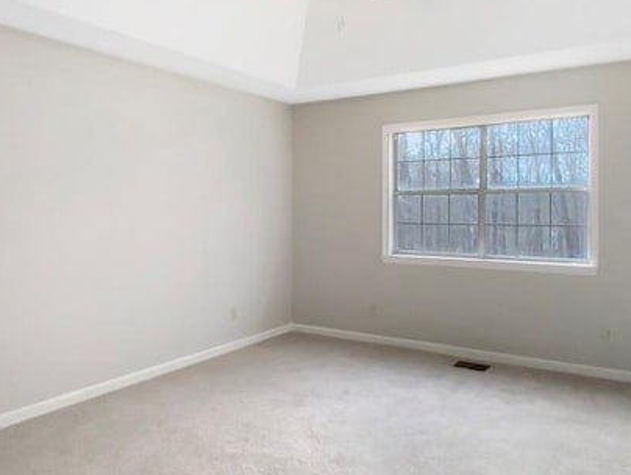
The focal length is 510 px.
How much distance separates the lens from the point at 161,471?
2.77m

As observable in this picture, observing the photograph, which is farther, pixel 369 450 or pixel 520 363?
pixel 520 363

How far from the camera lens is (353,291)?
5.24 m

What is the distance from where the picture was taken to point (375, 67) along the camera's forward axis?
4.17 meters

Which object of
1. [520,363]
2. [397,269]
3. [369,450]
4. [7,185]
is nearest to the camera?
[369,450]

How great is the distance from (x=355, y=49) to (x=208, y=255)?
2.25 meters

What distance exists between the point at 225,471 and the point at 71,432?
3.83 feet

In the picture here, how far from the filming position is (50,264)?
371 centimetres

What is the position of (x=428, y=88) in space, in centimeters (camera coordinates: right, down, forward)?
(108, -141, 462)

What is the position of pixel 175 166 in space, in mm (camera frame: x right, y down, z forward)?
(-1152, -608, 4451)

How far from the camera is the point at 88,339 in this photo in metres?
3.94

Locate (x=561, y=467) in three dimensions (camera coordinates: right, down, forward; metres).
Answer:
(1.27, 1.19, 2.50)

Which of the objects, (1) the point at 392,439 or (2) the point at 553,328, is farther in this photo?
(2) the point at 553,328

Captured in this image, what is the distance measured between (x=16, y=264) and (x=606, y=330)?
167 inches

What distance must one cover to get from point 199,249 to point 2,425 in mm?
1852

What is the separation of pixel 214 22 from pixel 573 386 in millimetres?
3747

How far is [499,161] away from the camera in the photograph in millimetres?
4399

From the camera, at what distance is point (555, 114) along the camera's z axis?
3956 millimetres

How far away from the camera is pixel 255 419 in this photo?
337 cm

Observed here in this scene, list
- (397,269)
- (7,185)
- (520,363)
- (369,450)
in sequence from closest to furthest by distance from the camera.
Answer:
(369,450), (7,185), (520,363), (397,269)

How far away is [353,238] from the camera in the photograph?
17.1ft

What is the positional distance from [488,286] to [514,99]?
1.66m
